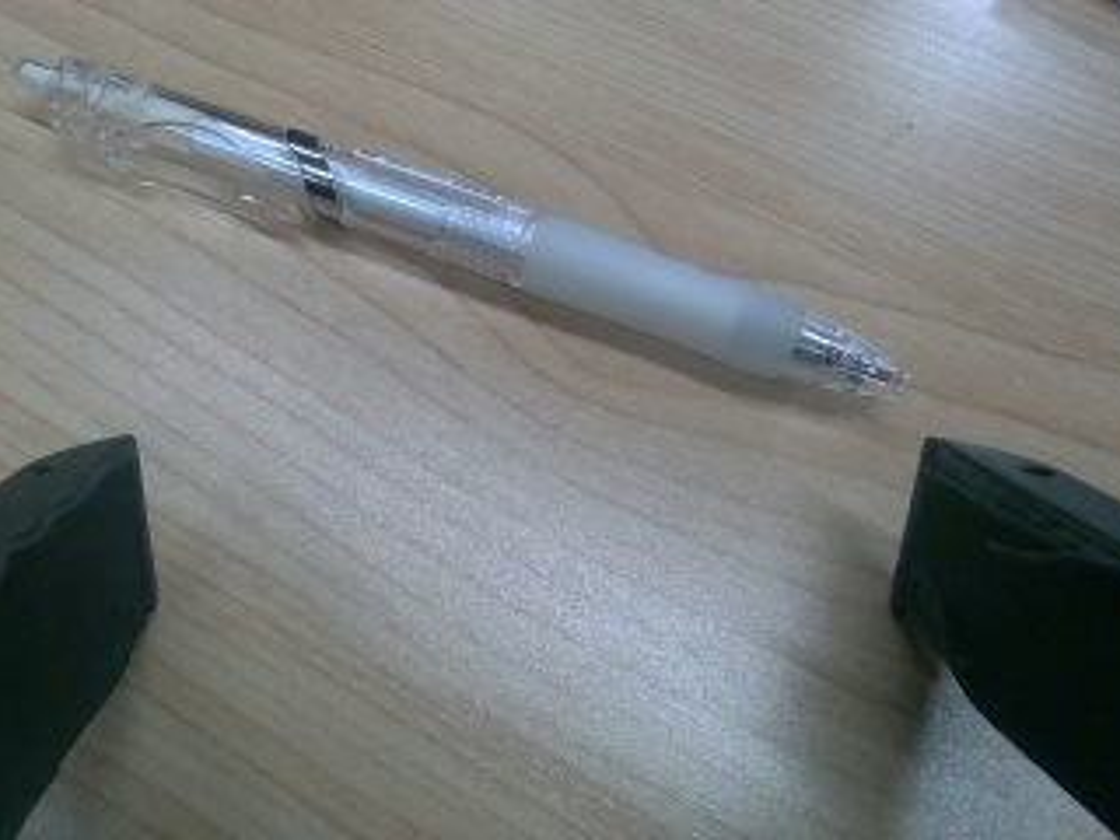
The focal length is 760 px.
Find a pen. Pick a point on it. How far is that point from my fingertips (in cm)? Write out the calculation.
Where the fingertips would meet: pixel (514, 463), depth ≈ 11.2 cm
Pen: pixel (162, 138), depth ≈ 12.3 cm
Forward = object depth - fingertip depth = 12.3 - 11.2 = 1.1 cm
Right of the fingertips ≈ -5.6 cm
Down from the fingertips ≈ -5.2 cm
Total distance = √(forward² + right² + down²) = √(1.1² + (-5.6)² + (-5.2)²) = 7.7 cm
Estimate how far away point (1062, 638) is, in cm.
6.5
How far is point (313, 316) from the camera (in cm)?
11.6
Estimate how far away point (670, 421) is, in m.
0.108
